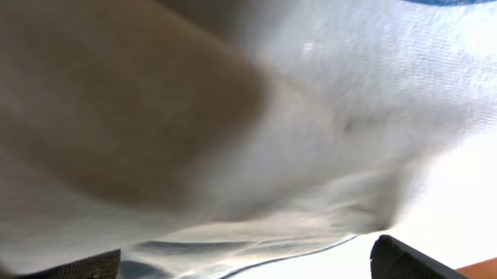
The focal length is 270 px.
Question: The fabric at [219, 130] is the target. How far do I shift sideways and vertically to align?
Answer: left: 0.7 centimeters and up: 4.5 centimeters

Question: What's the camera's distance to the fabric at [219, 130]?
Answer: 7.3 centimeters

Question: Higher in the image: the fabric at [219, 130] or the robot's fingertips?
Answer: the fabric at [219, 130]

